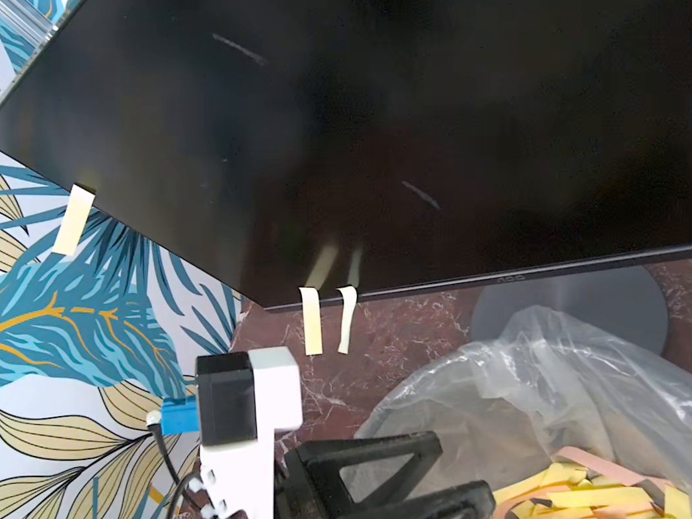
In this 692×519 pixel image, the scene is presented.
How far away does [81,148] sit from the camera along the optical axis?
1.104 feet

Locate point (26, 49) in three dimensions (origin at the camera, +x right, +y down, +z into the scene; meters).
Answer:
(-0.524, -0.319, 0.696)

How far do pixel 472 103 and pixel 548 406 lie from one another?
174mm

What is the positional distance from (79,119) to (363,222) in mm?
226

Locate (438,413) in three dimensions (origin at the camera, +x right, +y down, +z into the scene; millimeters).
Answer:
(64, 104, 322)

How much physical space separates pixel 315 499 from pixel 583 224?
259 mm

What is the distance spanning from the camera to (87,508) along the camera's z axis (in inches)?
26.36

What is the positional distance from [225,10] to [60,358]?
654 mm

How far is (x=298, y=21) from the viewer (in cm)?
22.9

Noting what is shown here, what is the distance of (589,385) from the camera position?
27.4cm

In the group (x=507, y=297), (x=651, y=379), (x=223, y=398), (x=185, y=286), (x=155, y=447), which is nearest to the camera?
(x=223, y=398)

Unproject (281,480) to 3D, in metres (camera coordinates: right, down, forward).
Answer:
(-0.035, 0.111, 0.231)

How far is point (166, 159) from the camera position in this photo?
0.337m

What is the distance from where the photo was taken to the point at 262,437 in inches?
7.09

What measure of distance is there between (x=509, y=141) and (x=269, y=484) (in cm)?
22.3

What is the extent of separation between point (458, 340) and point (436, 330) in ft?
0.117

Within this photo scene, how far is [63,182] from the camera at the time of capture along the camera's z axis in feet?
1.257

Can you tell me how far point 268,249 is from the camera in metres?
0.439

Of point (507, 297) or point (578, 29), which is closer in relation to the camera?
point (578, 29)

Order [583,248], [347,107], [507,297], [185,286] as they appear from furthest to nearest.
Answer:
[185,286] > [507,297] > [583,248] > [347,107]

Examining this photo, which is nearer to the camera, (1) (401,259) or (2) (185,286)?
(1) (401,259)

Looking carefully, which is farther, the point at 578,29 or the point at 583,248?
the point at 583,248

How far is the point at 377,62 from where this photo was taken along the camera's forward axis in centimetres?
24.5
